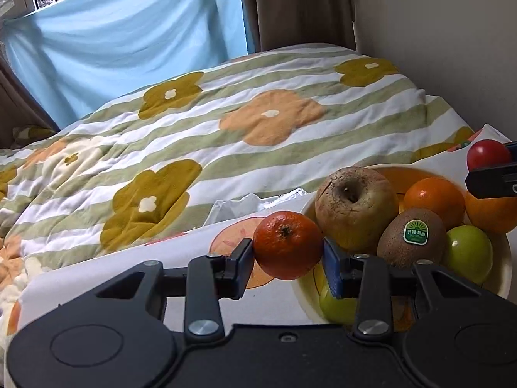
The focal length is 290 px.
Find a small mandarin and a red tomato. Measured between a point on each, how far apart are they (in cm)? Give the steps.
Small mandarin: pixel (288, 244), depth ≈ 13.6 cm
Red tomato: pixel (486, 151), depth ≈ 14.4 cm
Offset across the image ≈ 13.0 cm
Depth offset = 14.4 - 13.6 = 0.8 cm
Straight-line distance = sqrt(offset across the image^2 + depth offset^2) = sqrt(13.0^2 + 0.8^2) = 13.0 cm
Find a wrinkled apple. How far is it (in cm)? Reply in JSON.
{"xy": [355, 209], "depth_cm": 22.1}
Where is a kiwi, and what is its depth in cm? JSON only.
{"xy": [411, 238], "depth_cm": 18.4}
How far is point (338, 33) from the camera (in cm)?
131.4
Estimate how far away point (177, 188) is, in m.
0.633
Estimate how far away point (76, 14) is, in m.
0.945
